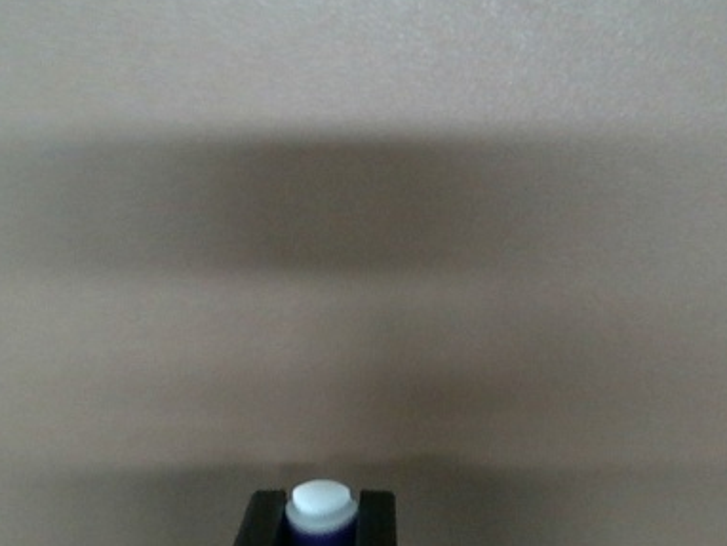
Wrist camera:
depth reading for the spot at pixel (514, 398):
16 centimeters
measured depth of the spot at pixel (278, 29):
14 centimeters
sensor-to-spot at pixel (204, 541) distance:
18 centimeters
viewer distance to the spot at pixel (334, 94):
15 centimeters
